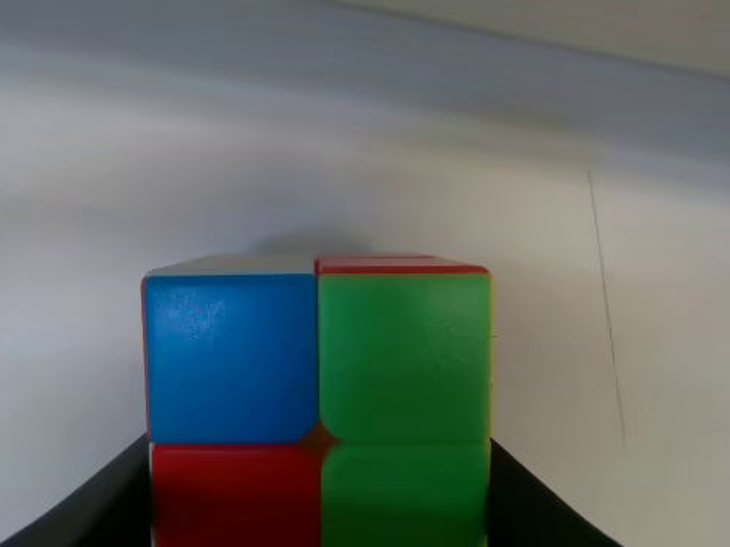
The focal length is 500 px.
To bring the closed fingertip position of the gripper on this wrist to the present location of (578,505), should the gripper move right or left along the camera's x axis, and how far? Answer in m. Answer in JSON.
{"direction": "right", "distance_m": 0.070}

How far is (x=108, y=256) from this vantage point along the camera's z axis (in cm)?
13.9

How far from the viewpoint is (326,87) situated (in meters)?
0.18

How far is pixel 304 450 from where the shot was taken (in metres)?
0.07

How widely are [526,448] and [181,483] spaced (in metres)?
0.11

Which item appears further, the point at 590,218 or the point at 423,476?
the point at 590,218

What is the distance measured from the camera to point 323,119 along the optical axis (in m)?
0.17

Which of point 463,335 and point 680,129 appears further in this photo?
point 680,129

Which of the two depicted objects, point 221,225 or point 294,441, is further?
point 221,225

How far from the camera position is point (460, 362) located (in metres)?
0.07

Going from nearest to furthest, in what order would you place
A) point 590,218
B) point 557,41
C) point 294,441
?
point 294,441 → point 590,218 → point 557,41

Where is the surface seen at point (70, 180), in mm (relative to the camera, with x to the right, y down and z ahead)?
(-90, -29, 145)

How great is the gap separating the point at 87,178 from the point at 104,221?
0.02 metres

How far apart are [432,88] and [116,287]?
5.28 inches

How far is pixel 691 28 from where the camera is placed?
20.2 centimetres

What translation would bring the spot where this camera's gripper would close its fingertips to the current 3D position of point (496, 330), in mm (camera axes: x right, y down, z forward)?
(50, -13, 65)

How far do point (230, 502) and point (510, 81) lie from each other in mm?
189

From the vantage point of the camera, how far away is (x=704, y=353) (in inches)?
7.07

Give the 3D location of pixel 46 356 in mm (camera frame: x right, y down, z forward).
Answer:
(-85, 22, 126)

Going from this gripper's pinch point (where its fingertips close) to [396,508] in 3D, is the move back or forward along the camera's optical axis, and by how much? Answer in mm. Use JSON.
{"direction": "back", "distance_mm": 28}

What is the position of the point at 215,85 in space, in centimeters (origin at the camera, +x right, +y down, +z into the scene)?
(-5.2, -6.5, 16.9)

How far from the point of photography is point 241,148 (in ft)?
0.54

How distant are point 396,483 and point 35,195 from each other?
135mm

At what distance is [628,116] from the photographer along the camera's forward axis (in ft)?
0.70

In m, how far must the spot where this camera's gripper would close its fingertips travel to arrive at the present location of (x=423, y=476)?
0.03

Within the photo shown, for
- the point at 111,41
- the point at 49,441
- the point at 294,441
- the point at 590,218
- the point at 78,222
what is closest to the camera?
the point at 294,441
